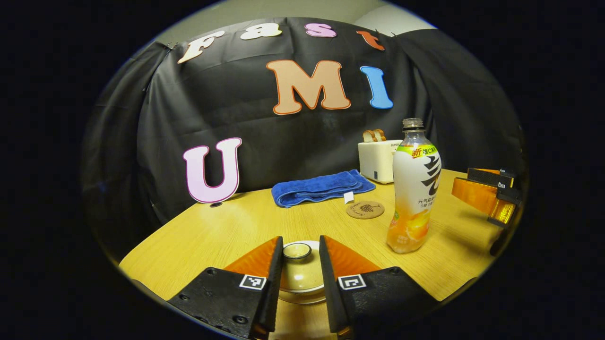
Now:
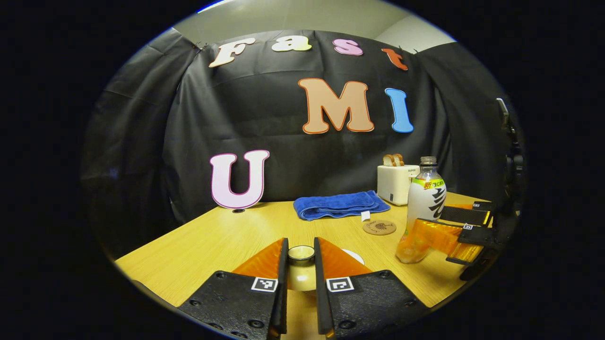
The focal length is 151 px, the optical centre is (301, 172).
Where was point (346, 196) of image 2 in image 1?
[327, 177]
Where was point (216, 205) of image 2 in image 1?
[194, 201]
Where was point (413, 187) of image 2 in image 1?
[399, 156]
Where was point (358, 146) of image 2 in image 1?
[336, 124]
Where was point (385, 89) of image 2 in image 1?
[361, 67]
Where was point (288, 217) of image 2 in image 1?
[266, 206]
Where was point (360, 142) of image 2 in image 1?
[337, 120]
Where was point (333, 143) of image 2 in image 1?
[308, 123]
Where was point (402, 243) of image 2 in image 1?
[393, 229]
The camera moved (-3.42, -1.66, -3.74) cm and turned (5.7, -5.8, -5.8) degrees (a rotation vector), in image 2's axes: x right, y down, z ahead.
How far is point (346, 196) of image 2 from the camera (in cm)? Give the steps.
In image 1: (327, 177)
Lens distortion: small
With the camera's turn undone = (327, 177) rotated by (-5.7, 5.8, 5.8) degrees = (342, 196)
Disparity in x = 342 − 346 = -4 px, too small to triangulate
Depth by eye ≈ 56.5 cm
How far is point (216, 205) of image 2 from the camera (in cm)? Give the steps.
In image 1: (194, 201)
Lens distortion: too large to triangulate
Depth by eye ≈ 63.5 cm
